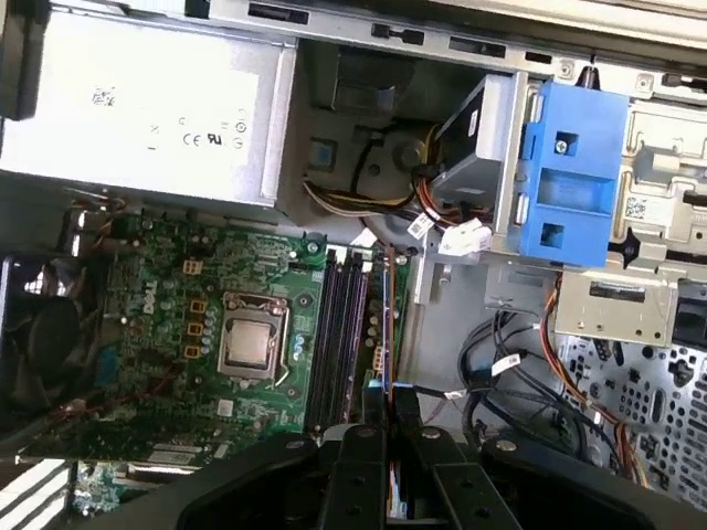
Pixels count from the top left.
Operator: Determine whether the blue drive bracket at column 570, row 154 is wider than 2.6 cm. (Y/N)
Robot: Y.
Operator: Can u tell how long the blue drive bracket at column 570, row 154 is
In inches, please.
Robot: 3.2 in.
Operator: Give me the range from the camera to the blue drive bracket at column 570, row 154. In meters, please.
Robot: 0.205 m.
